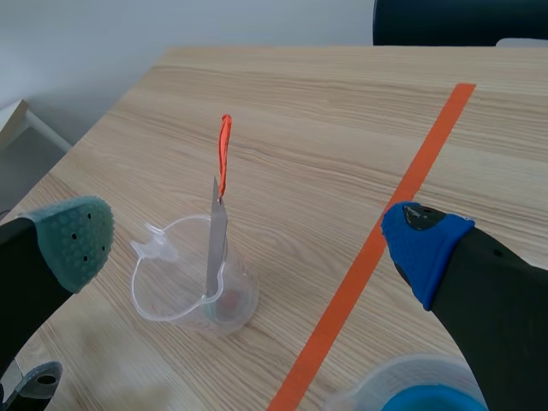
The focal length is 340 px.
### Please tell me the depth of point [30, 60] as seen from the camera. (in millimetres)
935

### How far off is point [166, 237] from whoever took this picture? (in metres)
0.307

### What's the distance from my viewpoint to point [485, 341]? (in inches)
2.9

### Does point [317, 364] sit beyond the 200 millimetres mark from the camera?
Yes.

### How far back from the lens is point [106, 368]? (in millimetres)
352

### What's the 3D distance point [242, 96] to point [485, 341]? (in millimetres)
517

